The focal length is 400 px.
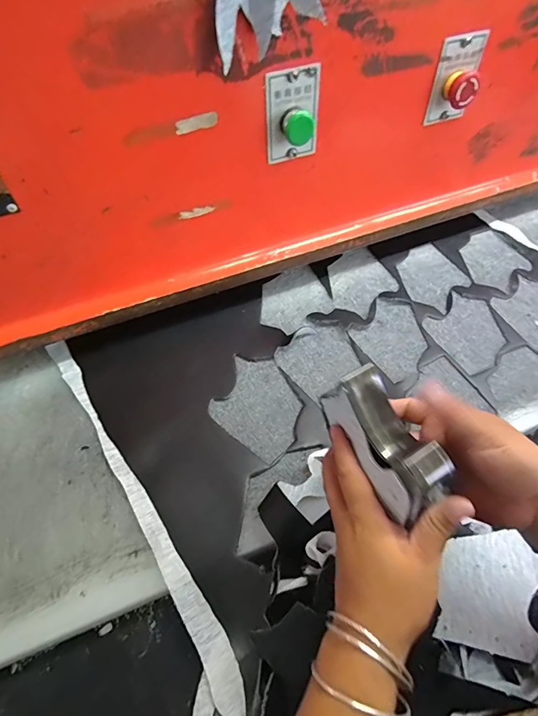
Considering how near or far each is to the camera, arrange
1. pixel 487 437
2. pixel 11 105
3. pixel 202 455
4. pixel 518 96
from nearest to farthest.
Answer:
pixel 487 437 < pixel 11 105 < pixel 202 455 < pixel 518 96

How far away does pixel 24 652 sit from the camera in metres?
0.357

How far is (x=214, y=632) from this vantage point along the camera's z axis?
0.363m

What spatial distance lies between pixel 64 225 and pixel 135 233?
0.075m

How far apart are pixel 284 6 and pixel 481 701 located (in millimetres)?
608

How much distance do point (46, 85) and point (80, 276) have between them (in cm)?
19.5

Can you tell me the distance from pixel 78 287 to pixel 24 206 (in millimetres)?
107

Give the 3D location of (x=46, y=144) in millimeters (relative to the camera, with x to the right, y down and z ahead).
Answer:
(-201, -193, 359)

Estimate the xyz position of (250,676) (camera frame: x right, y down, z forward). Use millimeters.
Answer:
(-16, 273, 340)

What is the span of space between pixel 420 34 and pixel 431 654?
602mm

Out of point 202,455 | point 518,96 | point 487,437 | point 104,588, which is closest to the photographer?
point 487,437

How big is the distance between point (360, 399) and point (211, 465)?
8.68 inches

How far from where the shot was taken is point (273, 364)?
1.732 ft

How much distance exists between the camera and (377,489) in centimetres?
29.4

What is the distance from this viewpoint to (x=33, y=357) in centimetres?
53.8

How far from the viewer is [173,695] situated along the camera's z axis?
0.357 meters

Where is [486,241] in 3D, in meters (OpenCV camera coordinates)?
(0.359, -0.192, 0.657)

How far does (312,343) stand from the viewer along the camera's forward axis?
21.54 inches

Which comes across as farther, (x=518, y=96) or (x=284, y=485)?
(x=518, y=96)

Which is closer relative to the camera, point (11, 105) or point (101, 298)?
point (11, 105)

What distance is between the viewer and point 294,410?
0.489 metres

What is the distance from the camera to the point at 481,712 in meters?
0.326
